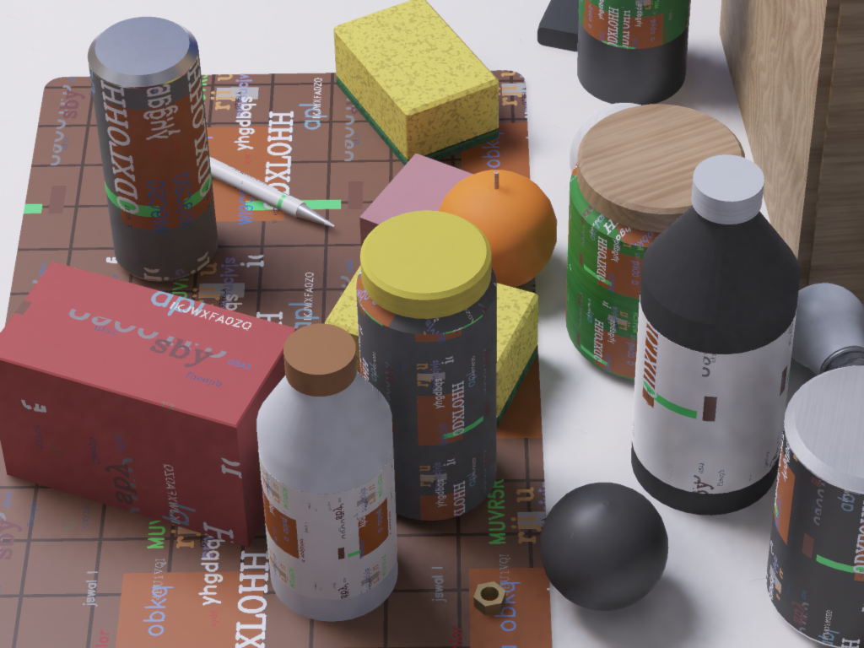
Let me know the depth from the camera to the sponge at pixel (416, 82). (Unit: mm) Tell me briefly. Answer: About 1348mm.
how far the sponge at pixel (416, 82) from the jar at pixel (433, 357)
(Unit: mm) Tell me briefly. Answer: Around 284mm, point to point.
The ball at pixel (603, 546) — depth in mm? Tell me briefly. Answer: About 1105mm from the camera.
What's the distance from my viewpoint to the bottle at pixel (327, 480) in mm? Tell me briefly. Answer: Estimated at 1077mm.
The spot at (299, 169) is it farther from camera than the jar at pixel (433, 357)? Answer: yes
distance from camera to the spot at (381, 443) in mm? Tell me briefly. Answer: Around 1082mm.
